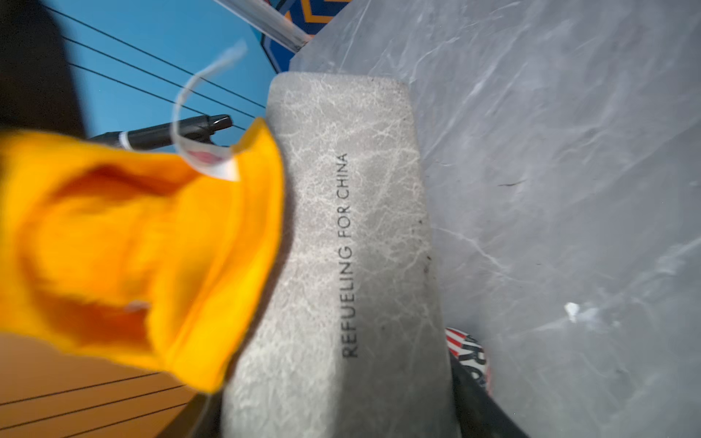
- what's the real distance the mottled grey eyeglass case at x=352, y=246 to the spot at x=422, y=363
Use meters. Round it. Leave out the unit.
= 0.04
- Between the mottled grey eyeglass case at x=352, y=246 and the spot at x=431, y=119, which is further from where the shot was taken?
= spot at x=431, y=119
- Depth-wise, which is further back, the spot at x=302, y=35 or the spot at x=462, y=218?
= spot at x=302, y=35
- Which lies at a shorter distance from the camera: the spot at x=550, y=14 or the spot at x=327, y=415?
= spot at x=327, y=415
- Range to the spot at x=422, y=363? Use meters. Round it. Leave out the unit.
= 0.07
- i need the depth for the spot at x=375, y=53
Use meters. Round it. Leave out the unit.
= 0.41
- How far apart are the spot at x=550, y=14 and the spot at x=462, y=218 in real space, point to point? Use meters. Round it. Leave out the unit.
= 0.20
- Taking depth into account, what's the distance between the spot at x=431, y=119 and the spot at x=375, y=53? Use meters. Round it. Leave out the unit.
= 0.18
